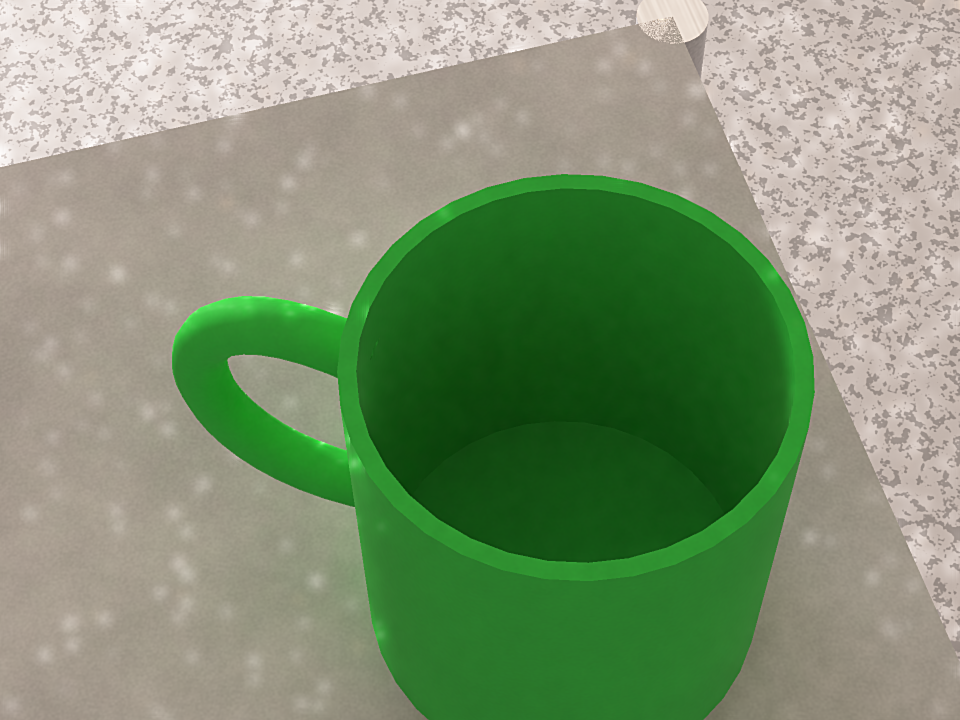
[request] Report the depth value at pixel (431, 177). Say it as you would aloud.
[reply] Four hundred twenty-six millimetres
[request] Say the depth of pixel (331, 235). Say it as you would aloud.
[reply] Four hundred eighteen millimetres
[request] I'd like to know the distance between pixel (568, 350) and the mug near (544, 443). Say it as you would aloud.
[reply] Twenty-eight millimetres
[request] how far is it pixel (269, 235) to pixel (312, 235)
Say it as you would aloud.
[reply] Nine millimetres
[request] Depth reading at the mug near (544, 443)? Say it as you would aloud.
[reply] Three hundred eighty-five millimetres
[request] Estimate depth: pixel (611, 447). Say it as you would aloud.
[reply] Three hundred eighty-five millimetres
